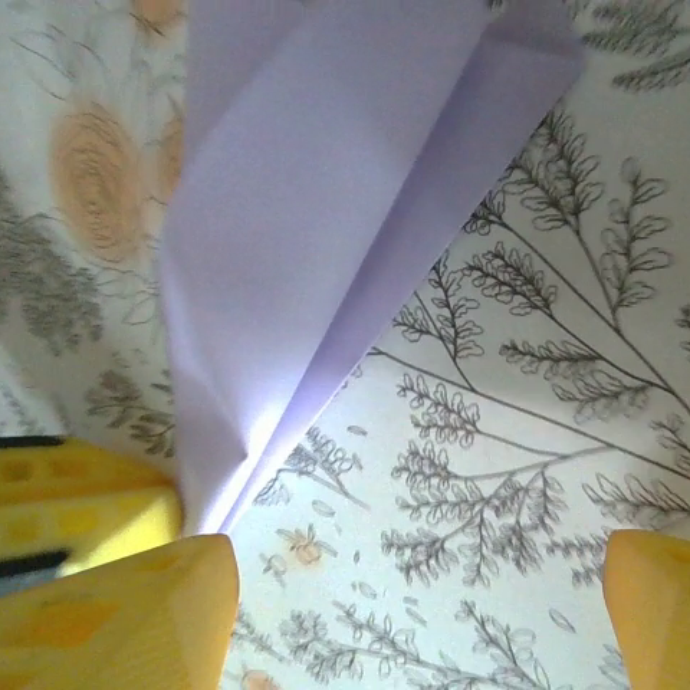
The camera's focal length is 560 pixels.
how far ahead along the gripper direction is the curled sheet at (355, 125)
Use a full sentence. Ignoring sideways offset, the curled sheet at (355, 125) is ahead of the fingertips along the gripper's pointing direction by 4.0 centimeters.
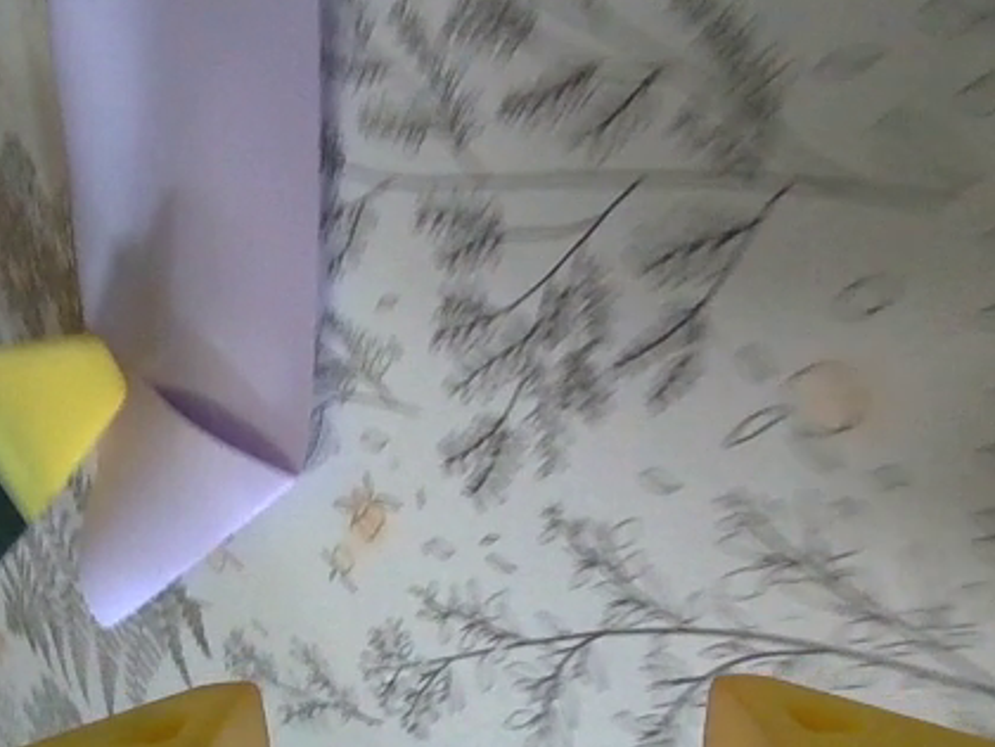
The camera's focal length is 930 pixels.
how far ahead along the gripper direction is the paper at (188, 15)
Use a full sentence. Ignoring sideways offset, the paper at (188, 15) is ahead of the fingertips along the gripper's pointing direction by 12.7 centimeters.
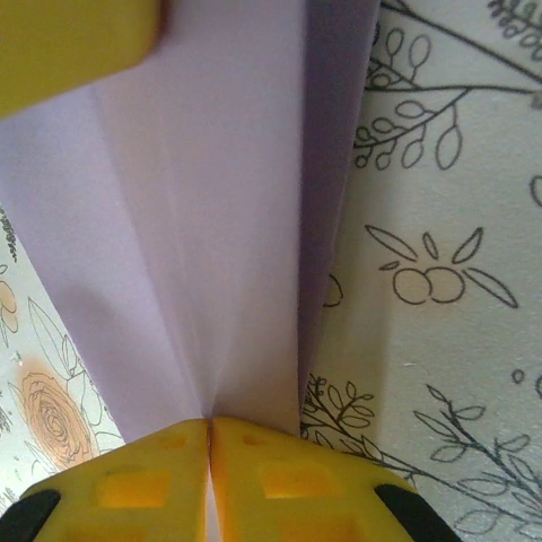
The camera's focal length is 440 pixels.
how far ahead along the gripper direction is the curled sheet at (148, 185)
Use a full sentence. Ignoring sideways offset, the curled sheet at (148, 185) is ahead of the fingertips along the gripper's pointing direction by 0.5 centimeters.
